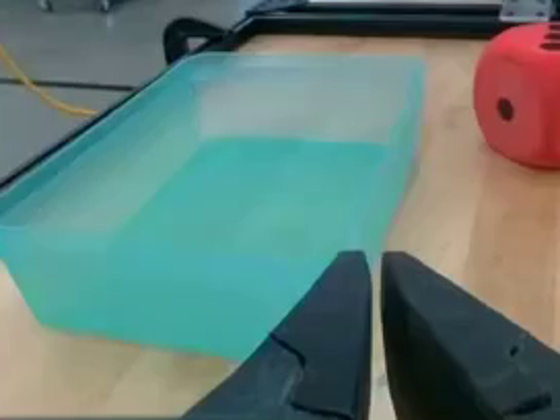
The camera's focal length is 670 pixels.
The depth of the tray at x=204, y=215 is 17.3 in.
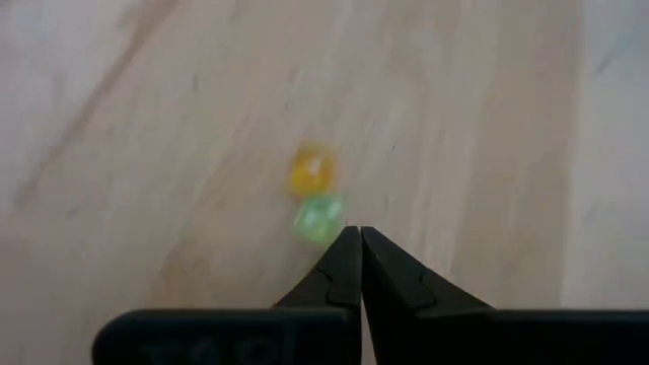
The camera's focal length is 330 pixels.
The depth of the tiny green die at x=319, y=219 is 4.6 in.
